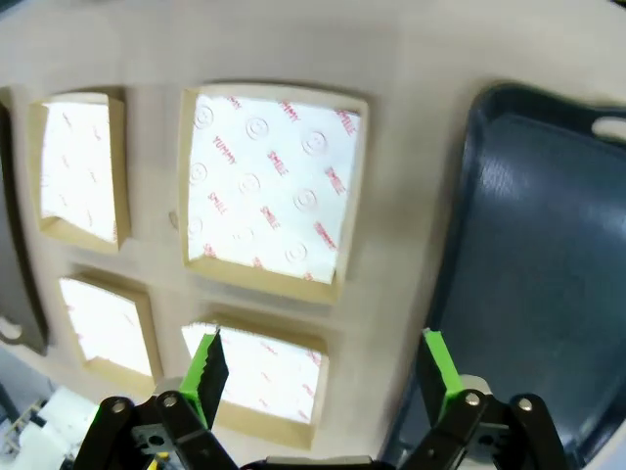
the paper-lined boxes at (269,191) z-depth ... 27.1 cm.
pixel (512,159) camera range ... 22.1 cm.
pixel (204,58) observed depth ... 24.1 cm.
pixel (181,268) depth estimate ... 31.8 cm.
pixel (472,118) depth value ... 19.5 cm.
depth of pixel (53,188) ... 31.9 cm.
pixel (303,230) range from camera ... 27.7 cm.
